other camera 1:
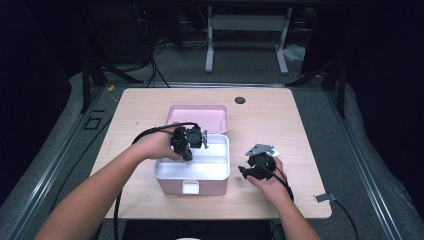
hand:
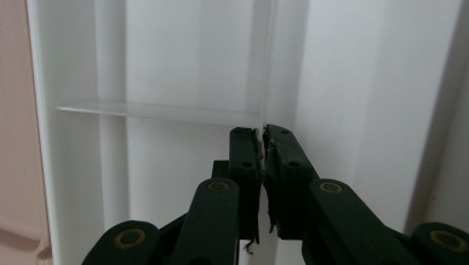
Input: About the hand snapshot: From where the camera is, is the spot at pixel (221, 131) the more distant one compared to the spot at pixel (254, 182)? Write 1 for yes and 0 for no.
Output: 1
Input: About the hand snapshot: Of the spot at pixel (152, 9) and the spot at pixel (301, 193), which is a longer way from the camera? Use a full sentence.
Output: Measured from the camera, the farther of the spot at pixel (152, 9) and the spot at pixel (301, 193) is the spot at pixel (152, 9).
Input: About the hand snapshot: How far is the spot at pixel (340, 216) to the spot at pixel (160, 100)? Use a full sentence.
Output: The real-world distance between the spot at pixel (340, 216) and the spot at pixel (160, 100) is approximately 11.9cm.
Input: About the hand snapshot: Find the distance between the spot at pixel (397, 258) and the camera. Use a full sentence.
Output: From the lens, the spot at pixel (397, 258) is about 5.0cm away.
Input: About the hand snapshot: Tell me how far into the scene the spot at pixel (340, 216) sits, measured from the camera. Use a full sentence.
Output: The spot at pixel (340, 216) lies at roughly 6.2cm from the camera.
